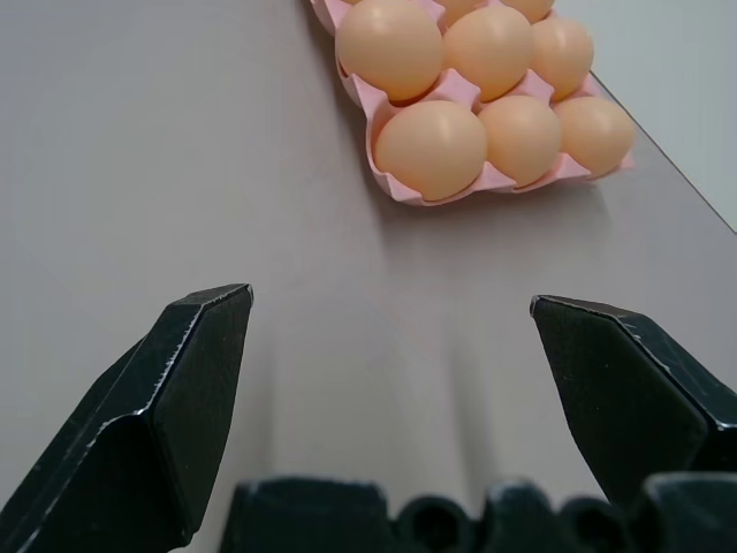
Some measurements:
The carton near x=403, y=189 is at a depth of 17.3 centimeters.
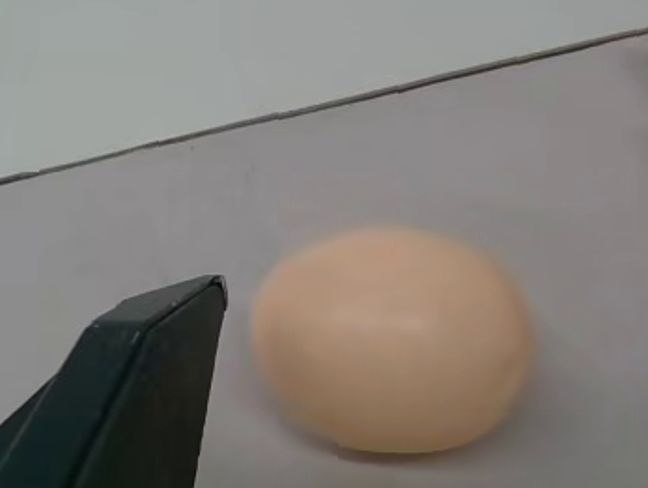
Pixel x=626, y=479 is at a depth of 12.5 centimeters.
